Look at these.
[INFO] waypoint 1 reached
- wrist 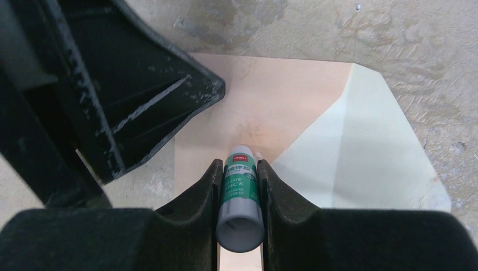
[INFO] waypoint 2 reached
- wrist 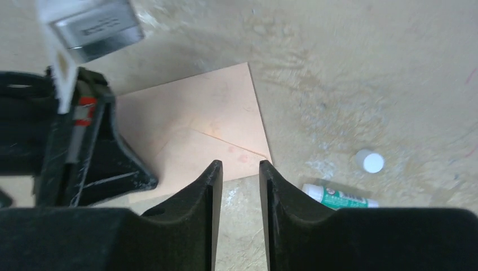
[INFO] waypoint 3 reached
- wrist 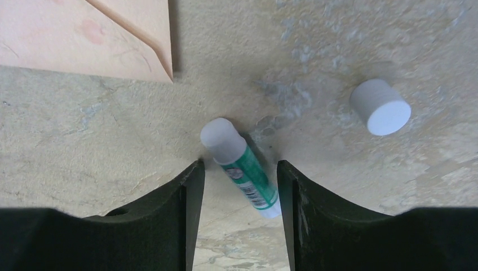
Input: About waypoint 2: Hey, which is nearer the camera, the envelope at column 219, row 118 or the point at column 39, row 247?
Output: point at column 39, row 247
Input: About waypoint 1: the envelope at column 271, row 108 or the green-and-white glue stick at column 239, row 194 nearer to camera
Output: green-and-white glue stick
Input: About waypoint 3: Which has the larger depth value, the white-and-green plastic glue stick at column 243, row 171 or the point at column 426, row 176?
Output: point at column 426, row 176
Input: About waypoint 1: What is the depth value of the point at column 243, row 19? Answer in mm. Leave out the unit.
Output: 152
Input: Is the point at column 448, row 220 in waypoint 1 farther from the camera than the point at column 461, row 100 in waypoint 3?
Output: no
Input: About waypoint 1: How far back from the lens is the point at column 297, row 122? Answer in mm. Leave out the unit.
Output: 163
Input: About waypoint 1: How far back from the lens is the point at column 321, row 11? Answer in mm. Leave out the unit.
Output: 149
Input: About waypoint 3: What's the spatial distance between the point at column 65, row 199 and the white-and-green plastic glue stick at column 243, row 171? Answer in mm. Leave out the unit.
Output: 130
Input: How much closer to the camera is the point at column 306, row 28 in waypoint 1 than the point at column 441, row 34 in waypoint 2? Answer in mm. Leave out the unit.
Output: 84
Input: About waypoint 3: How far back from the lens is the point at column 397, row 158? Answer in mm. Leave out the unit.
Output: 159
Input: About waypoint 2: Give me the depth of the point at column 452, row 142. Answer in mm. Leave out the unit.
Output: 251
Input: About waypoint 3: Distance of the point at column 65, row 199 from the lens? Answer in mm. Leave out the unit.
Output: 167
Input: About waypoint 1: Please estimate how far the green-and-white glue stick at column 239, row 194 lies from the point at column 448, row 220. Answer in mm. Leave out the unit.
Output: 71
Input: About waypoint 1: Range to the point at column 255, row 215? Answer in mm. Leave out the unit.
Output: 77
